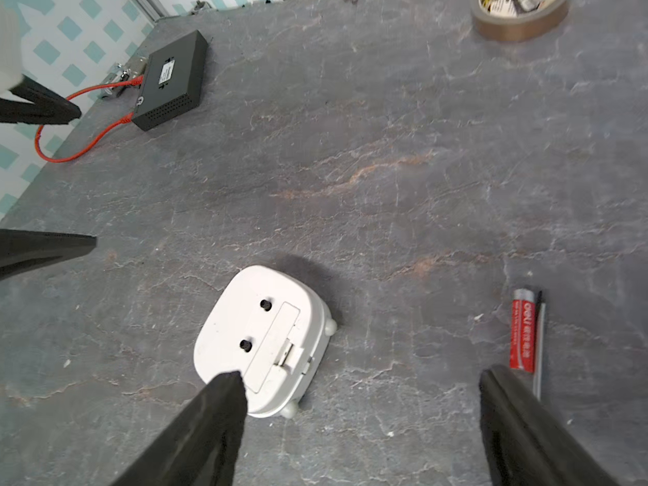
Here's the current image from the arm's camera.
- fingers to the alarm forward along the approach axis: 124mm
- side shift to align with the screwdriver: right 116mm
- the screwdriver ahead of fingertips along the gripper's pointing direction: 103mm
- hand lateral shift for the alarm: left 78mm
